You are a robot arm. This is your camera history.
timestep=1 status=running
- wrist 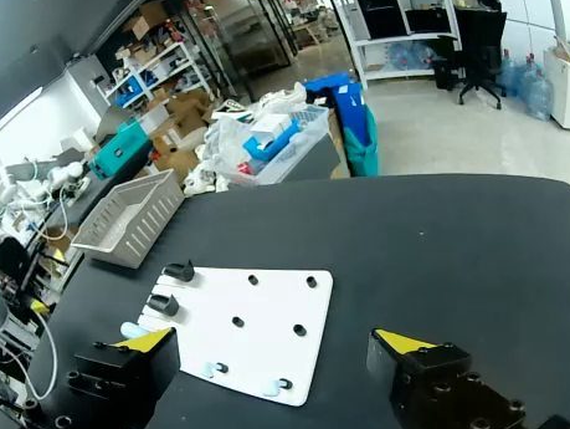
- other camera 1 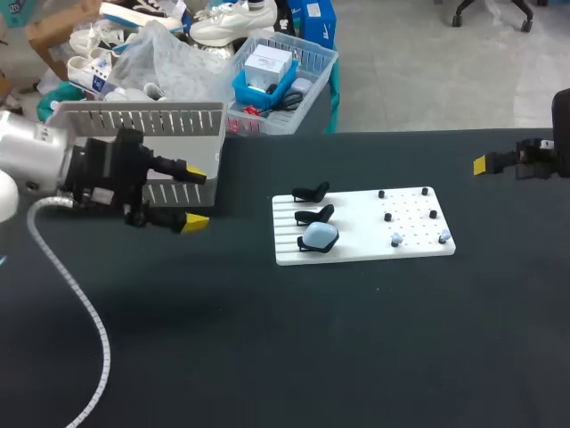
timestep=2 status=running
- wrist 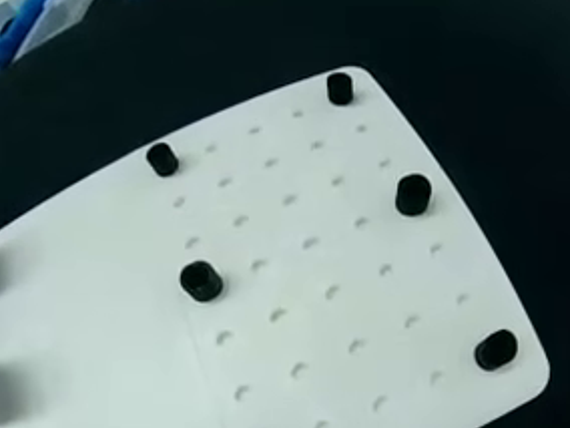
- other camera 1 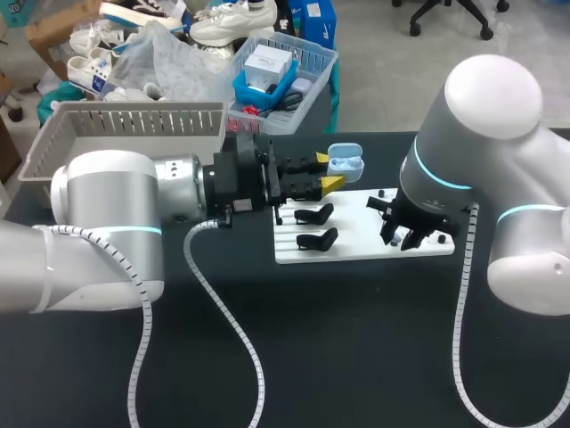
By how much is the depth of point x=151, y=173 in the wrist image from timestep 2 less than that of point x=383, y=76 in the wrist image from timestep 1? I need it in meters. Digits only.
2.38
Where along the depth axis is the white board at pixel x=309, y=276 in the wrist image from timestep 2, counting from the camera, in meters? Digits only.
0.14
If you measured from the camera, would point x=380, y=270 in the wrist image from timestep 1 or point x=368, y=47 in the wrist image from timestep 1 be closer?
point x=380, y=270 in the wrist image from timestep 1
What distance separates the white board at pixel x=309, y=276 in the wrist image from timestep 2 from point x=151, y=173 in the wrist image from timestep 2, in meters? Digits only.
0.08
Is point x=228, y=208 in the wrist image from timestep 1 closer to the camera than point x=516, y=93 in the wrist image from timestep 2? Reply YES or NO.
NO
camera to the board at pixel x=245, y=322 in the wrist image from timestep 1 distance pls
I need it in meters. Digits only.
0.29
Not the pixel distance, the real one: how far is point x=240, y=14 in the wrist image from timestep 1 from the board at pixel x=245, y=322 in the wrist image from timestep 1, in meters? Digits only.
5.94
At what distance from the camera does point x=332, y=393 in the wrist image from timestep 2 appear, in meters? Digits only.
0.12
